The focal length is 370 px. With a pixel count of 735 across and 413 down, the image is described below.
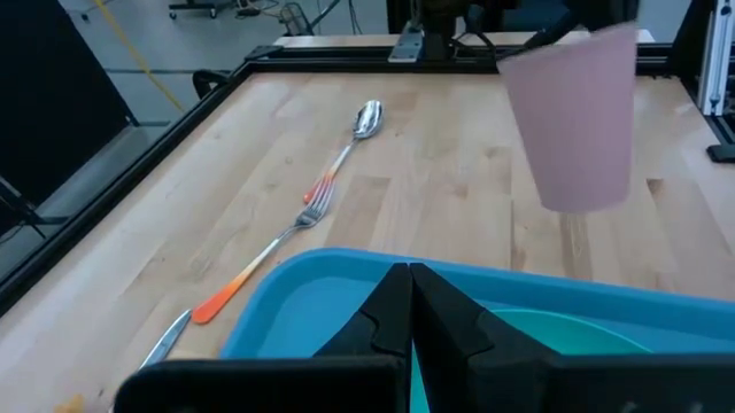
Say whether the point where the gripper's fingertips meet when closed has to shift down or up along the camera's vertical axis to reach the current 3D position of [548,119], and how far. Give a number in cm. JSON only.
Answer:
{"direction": "up", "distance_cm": 7.6}

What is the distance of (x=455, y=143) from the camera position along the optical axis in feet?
1.62

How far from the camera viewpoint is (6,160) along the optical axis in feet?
6.00

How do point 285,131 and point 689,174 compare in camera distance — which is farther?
point 285,131

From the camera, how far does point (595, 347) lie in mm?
259

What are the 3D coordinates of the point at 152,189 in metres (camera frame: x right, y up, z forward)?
(-0.297, 0.028, 0.502)

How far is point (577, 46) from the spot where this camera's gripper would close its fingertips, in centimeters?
18.0

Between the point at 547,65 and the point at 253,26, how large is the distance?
3.98 metres

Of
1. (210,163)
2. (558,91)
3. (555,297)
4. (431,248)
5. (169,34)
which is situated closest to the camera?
(558,91)

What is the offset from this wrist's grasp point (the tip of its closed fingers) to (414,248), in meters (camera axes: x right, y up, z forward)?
(0.034, -0.019, 0.269)

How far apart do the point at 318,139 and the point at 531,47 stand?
0.37 metres

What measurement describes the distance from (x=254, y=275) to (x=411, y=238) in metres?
0.17

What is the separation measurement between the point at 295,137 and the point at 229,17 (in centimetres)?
409.0

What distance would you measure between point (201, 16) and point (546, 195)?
475.3cm

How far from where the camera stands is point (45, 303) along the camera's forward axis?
38.3cm

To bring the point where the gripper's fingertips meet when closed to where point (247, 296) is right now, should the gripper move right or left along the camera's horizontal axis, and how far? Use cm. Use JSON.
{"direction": "left", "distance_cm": 12.9}

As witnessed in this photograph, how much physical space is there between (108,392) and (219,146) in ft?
1.17

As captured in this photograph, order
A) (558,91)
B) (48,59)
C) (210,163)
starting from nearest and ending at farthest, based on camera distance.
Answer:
(558,91) → (210,163) → (48,59)

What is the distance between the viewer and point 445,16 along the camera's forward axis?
0.61 meters

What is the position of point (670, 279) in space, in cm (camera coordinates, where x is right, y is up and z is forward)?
(26.0, -6.0, 31.9)

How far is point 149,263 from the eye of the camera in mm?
407

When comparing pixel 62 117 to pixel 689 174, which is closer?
pixel 689 174

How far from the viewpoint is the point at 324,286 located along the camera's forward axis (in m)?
0.36

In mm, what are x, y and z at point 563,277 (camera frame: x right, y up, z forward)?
(174, -60, 334)

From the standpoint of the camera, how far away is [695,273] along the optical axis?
320 mm

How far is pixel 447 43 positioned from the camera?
633 mm
